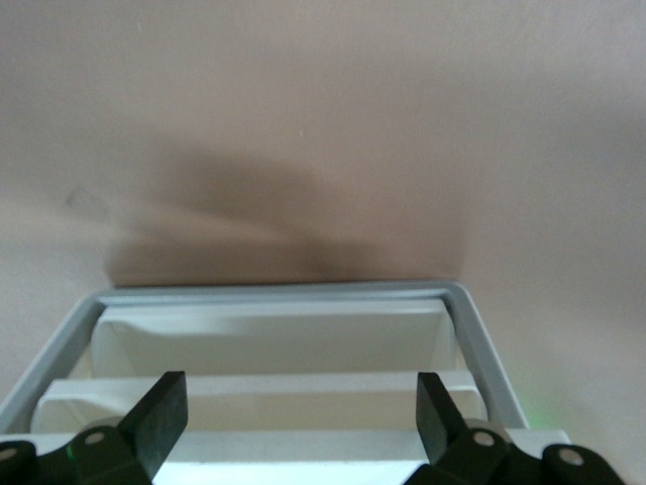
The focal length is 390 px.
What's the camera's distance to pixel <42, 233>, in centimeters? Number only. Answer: 27.3
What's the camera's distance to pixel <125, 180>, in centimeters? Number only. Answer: 24.8
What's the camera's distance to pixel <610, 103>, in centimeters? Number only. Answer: 21.4
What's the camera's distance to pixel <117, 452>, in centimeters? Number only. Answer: 9.7
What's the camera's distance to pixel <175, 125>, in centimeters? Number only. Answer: 22.6
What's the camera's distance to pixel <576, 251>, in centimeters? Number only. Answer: 27.4
